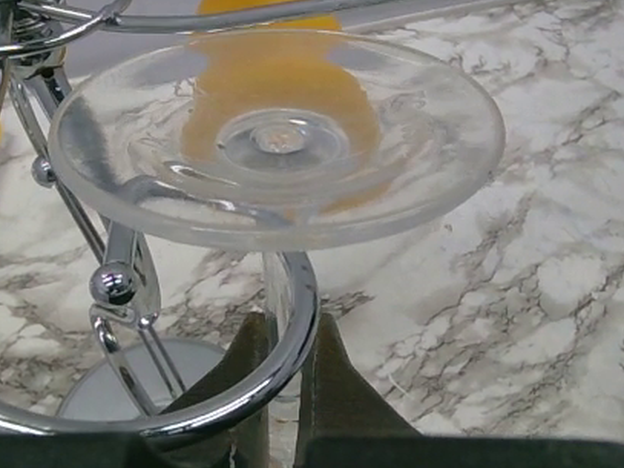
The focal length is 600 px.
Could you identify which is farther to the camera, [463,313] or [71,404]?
[463,313]

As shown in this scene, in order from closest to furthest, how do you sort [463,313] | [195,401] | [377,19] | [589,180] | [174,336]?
[195,401]
[174,336]
[463,313]
[589,180]
[377,19]

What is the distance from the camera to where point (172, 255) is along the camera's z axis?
0.489 m

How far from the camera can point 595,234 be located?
53.5cm

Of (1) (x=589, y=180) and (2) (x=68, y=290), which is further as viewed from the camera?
(1) (x=589, y=180)

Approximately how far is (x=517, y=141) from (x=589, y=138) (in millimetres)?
80

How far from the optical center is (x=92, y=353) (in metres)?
0.431

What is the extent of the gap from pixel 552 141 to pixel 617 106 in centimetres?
10.9

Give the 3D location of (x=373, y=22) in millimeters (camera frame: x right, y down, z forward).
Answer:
(72, -249, 714)

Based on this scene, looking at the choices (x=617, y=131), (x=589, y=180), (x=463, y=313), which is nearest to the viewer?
(x=463, y=313)

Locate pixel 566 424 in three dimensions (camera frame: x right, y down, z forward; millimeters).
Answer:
(183, 137, 423)

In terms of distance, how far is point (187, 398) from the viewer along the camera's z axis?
0.094m

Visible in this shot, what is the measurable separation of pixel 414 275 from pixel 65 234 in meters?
0.289

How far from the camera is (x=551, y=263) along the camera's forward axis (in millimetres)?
512

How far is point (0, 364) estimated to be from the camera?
16.60 inches

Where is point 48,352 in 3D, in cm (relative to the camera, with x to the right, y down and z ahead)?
(-18.9, 8.5, 43.0)

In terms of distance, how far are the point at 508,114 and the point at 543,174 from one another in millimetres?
86

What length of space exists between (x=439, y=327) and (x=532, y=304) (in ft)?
0.277

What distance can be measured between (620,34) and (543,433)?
21.70 inches

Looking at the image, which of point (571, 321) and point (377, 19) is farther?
point (377, 19)

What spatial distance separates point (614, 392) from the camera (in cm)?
44.2

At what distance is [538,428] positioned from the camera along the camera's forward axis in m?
0.420

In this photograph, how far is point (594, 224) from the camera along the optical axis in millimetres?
543
